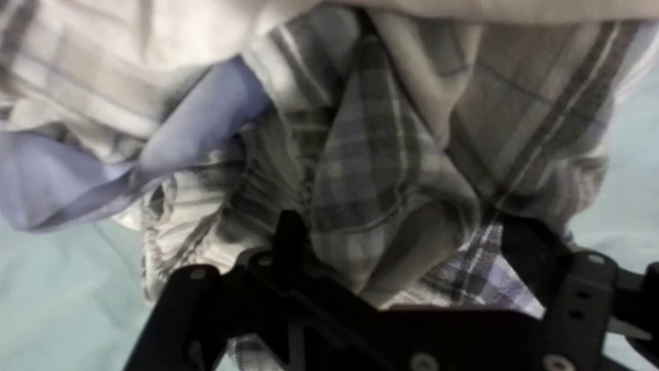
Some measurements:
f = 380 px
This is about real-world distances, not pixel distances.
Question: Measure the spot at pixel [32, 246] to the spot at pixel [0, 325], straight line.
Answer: 0.091m

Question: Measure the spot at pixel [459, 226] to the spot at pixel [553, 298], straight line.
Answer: 0.034m

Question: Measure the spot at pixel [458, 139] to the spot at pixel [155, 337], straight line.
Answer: 0.104m

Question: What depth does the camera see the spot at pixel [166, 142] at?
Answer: Around 0.111m.

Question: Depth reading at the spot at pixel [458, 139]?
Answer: 0.125m or so.

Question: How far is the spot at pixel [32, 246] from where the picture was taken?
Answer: The camera is 0.239m from the spot at pixel [32, 246].

